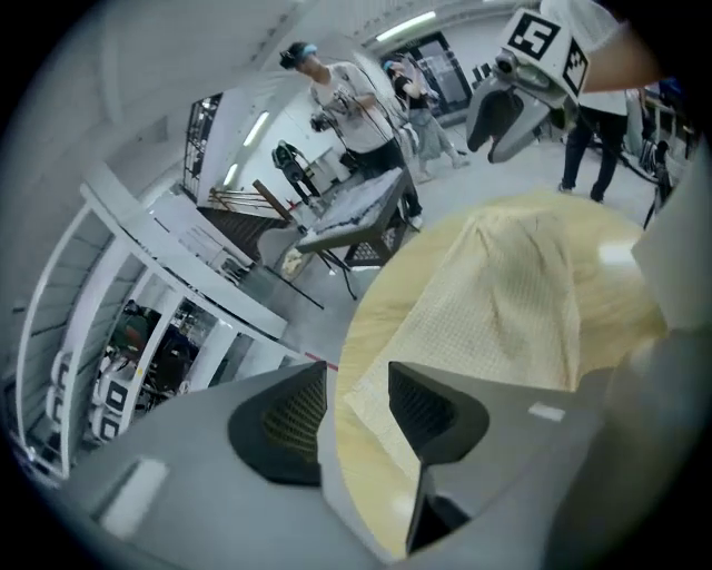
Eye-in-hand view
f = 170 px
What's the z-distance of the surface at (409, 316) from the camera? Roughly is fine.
10 inches
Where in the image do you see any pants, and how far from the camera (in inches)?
(490, 300), 8 inches
